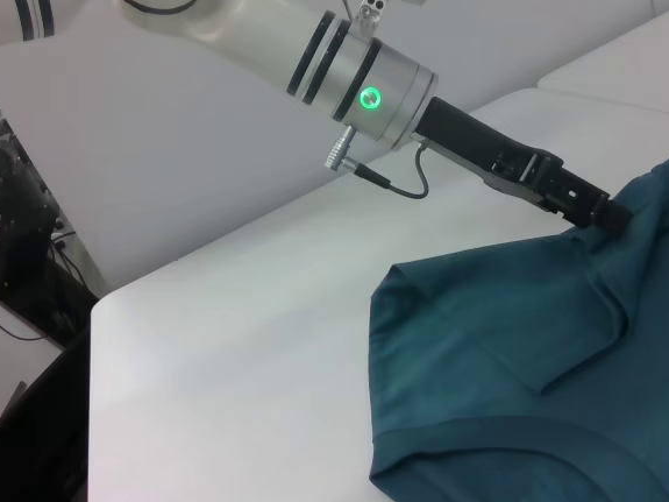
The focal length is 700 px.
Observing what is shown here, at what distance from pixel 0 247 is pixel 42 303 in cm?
17.7

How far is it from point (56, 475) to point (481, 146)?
0.678 meters

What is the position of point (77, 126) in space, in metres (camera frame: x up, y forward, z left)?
(0.142, 0.809, 0.293)

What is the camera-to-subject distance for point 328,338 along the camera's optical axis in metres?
0.574

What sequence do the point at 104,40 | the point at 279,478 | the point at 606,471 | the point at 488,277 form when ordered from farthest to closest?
1. the point at 104,40
2. the point at 488,277
3. the point at 279,478
4. the point at 606,471

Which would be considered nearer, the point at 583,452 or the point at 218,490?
the point at 583,452

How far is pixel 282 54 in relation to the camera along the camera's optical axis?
18.56 inches

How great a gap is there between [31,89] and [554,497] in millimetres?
685

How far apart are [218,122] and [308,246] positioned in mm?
217

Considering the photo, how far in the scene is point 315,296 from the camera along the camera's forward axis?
2.126 feet

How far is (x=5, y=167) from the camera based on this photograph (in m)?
1.615

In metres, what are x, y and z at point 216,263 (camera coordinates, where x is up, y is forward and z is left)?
(-0.015, 0.814, 0.136)

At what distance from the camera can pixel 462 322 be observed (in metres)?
0.507

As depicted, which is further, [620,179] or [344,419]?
[620,179]

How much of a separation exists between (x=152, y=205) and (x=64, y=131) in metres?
0.133

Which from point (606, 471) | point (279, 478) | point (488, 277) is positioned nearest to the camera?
point (606, 471)

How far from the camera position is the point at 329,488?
42.3cm

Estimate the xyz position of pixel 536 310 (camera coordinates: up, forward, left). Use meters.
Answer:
(-0.040, 0.483, -0.138)

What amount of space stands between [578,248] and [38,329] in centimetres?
164.7

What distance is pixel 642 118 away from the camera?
701 millimetres

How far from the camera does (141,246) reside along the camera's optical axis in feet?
2.921

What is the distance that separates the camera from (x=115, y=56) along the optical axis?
793mm
